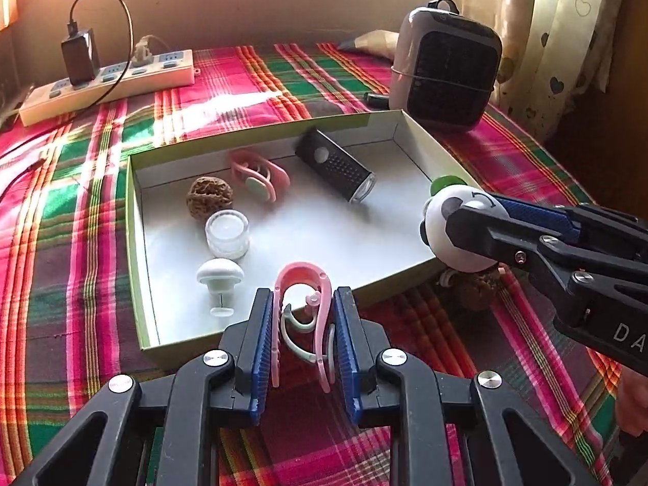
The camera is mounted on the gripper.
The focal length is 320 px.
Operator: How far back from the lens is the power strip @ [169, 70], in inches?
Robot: 13.0 in.
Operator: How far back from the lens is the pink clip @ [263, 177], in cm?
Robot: 21.9 cm.
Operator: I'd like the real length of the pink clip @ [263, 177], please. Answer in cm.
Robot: 4.9 cm.
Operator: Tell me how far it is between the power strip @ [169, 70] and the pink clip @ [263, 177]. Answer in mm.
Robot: 231 mm.
